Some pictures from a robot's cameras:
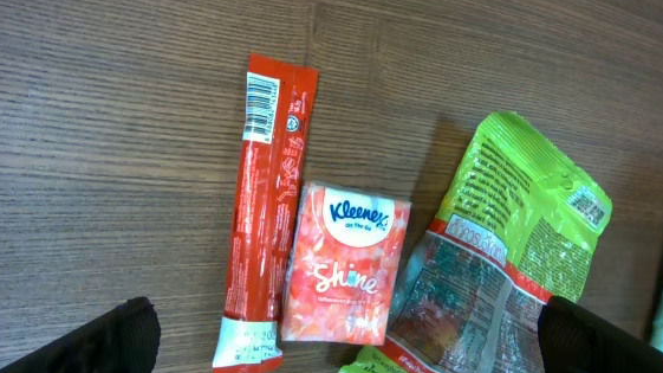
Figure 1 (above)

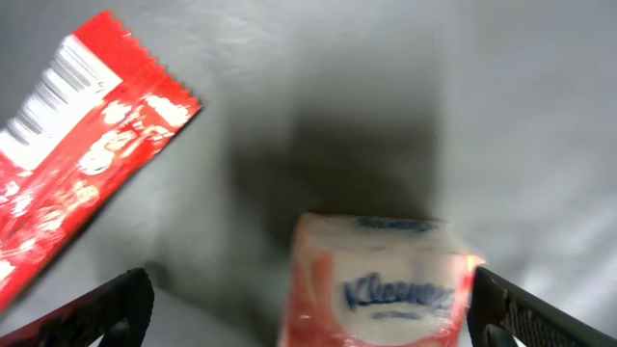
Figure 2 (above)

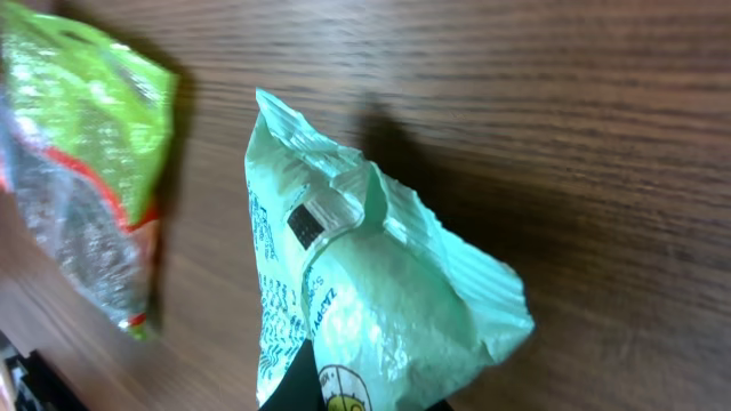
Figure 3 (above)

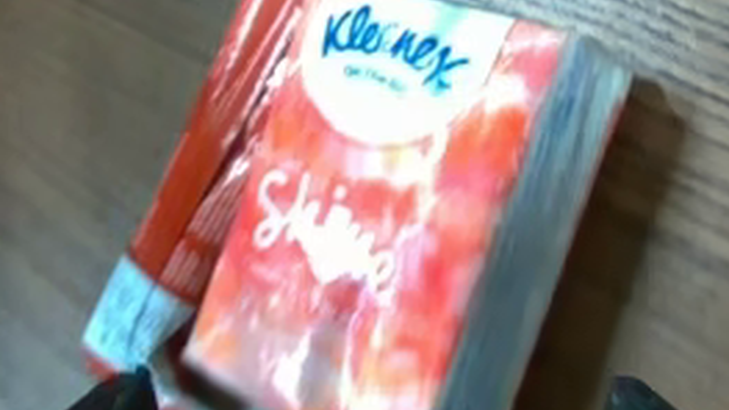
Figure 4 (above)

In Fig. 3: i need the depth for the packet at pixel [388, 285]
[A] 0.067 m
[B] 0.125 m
A
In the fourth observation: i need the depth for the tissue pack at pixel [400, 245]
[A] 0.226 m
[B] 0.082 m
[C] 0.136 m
C
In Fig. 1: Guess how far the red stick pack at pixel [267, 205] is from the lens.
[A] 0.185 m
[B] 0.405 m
A
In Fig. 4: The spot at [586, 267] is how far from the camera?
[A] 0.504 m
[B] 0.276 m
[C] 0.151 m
C
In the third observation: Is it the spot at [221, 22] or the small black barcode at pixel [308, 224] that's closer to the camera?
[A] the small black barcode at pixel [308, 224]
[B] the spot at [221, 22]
A
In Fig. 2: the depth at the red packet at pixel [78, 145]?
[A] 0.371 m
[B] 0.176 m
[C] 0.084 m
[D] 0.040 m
C
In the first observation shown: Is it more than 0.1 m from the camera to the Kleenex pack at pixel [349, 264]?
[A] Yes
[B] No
A
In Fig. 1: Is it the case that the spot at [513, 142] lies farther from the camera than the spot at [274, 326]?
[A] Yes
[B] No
A
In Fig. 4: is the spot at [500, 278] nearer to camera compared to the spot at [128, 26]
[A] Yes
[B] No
A
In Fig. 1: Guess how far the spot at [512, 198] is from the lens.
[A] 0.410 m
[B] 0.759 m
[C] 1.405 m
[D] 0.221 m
D
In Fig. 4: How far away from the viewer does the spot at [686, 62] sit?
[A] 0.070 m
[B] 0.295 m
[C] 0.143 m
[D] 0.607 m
C
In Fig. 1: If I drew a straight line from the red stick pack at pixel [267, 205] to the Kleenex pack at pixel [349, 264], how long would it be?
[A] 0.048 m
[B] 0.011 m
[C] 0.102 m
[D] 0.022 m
A
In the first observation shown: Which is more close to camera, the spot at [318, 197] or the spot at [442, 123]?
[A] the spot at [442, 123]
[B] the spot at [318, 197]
B
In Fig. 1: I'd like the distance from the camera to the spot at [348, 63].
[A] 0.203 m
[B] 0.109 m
A
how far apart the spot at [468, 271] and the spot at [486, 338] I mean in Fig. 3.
0.013 m.
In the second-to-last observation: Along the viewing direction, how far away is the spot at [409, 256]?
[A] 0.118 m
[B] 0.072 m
B
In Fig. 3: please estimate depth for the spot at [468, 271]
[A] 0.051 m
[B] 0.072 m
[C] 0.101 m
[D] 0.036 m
B
